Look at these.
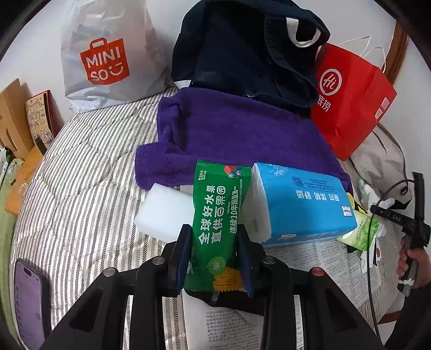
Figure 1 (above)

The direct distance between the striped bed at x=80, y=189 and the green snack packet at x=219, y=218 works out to 19.8 cm.
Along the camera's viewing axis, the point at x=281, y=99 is 30.9 cm out.
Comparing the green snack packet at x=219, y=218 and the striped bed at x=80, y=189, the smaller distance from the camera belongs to the green snack packet.
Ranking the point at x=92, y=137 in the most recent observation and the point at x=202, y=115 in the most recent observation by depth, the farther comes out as the point at x=202, y=115 in the most recent observation.
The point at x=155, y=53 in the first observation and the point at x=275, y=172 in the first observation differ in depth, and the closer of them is the point at x=275, y=172 in the first observation.
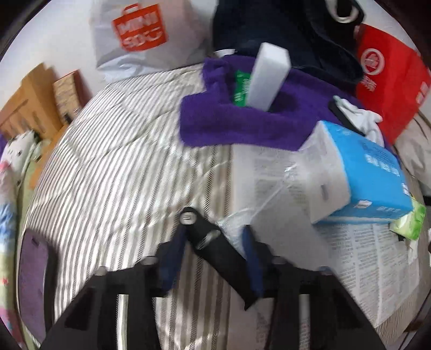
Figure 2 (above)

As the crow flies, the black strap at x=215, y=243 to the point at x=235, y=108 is 11.9 cm.
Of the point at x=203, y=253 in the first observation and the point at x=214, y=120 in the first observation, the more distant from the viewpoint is the point at x=214, y=120 in the first observation.
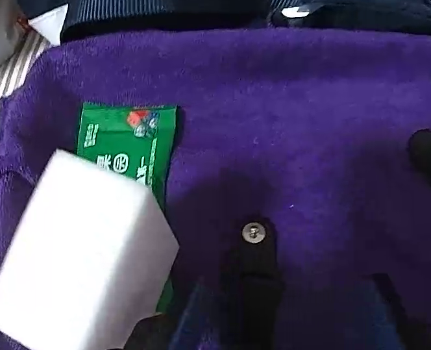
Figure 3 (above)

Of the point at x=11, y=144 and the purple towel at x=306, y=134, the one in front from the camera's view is the point at x=11, y=144.
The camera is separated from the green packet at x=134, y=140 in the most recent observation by 21.0 cm.
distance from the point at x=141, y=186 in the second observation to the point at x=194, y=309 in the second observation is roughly 11.6 cm
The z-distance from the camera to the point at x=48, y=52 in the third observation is 21.1 cm.
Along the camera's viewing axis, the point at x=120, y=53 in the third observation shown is 21.2 cm out.
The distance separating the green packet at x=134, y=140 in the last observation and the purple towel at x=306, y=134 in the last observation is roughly 9.4 cm.
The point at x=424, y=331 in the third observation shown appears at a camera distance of 7.9 cm.
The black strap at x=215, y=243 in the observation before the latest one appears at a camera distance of 11.5 cm.
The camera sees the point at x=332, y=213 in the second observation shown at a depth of 10.4 cm.
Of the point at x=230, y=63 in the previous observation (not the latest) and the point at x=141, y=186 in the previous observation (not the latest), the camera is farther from the point at x=230, y=63 in the previous observation (not the latest).
